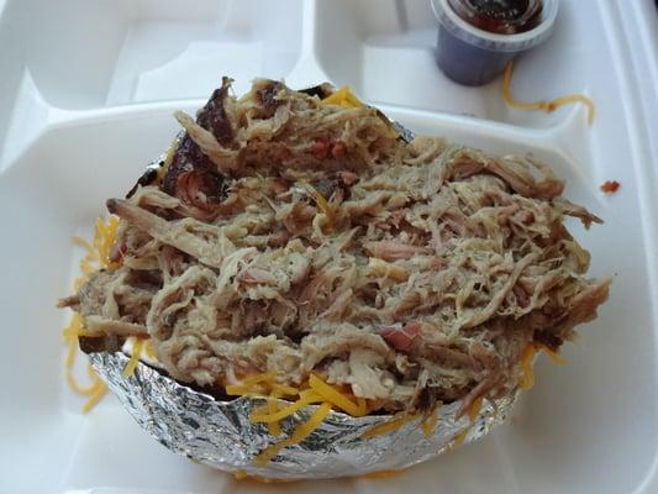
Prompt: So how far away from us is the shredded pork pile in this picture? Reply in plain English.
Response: Maybe 33.8 cm.

